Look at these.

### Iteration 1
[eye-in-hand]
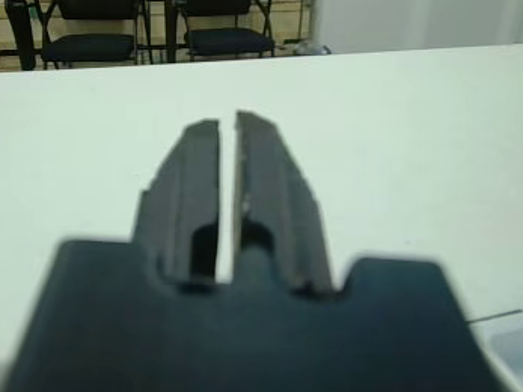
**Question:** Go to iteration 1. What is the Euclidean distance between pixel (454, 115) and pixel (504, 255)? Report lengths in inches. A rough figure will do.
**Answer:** 9 in.

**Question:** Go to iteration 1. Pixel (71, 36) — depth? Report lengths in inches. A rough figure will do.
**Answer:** 92 in.


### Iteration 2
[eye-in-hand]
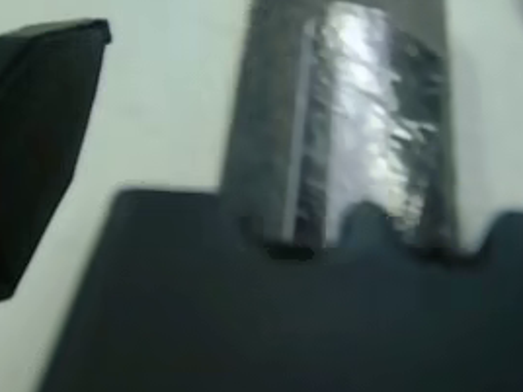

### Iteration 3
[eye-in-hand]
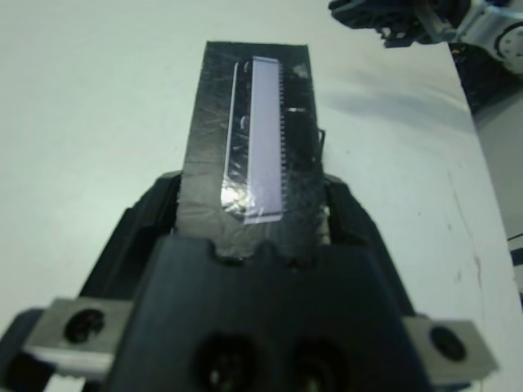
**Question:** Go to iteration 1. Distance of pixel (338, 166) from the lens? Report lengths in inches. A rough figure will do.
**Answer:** 14 in.

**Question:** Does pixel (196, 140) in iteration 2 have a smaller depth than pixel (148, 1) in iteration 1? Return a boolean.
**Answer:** True

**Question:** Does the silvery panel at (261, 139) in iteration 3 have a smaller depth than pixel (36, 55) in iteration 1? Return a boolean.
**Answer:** True

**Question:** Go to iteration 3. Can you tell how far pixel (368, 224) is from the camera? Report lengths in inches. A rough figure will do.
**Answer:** 3 in.

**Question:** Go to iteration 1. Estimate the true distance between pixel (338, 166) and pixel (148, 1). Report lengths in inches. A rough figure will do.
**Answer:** 95 in.

